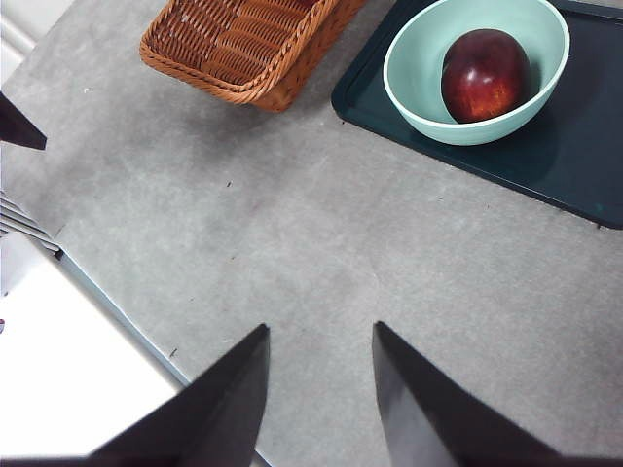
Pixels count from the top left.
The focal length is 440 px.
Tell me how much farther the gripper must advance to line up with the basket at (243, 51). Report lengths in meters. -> approximately 0.403 meters
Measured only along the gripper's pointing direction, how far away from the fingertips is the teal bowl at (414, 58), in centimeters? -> approximately 25.5 centimeters
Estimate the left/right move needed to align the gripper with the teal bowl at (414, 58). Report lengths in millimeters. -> 72 millimeters right
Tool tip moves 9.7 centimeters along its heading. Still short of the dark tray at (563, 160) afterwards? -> yes
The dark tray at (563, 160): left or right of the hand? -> right
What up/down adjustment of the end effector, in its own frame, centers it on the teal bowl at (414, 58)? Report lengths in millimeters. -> 74 millimeters up
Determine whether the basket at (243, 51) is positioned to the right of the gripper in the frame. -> no
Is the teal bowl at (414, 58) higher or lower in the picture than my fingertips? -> higher
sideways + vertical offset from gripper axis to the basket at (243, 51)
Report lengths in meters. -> 0.080 meters left / 0.082 meters up
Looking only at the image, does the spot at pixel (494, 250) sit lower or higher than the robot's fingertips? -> higher
